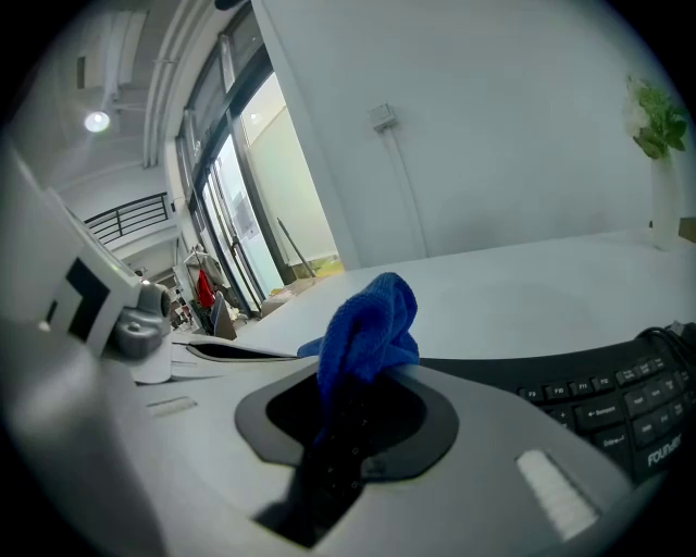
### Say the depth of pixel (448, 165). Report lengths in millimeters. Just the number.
429

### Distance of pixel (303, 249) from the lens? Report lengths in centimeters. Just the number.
137.1

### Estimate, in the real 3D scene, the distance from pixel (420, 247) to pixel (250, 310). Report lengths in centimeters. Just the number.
301.6

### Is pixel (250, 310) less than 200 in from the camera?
yes

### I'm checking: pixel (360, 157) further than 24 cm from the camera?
yes

